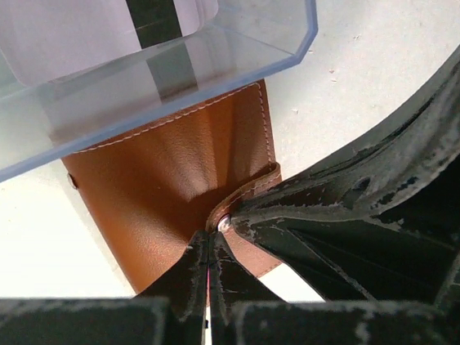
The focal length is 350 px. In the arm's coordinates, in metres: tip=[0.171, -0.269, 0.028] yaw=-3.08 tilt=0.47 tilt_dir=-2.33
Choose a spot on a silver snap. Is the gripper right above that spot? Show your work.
Silver snap: pixel (224, 224)
Spot straight below the gripper: (194, 215)
Error right in the image: about 0.008 m
Error up in the image: about 0.004 m
Image right, in the arm's axes = (cos(yaw), sin(yaw)) = (cos(-3.08), sin(-3.08)) = (-0.998, -0.062)
Image up, in the arm's axes = (-sin(yaw), cos(yaw)) = (0.062, -0.998)
Move = error right * image right + error up * image up = 0.008 * (-0.998, -0.062) + 0.004 * (0.062, -0.998) = (-0.008, -0.004) m
Target = tip + move = (0.171, -0.269) + (-0.008, -0.004) = (0.163, -0.273) m
Distance to move = sqrt((-0.008)^2 + (-0.004)^2) = 0.009 m
Lined up (within 0.02 m)? 0.009 < 0.02, so yes
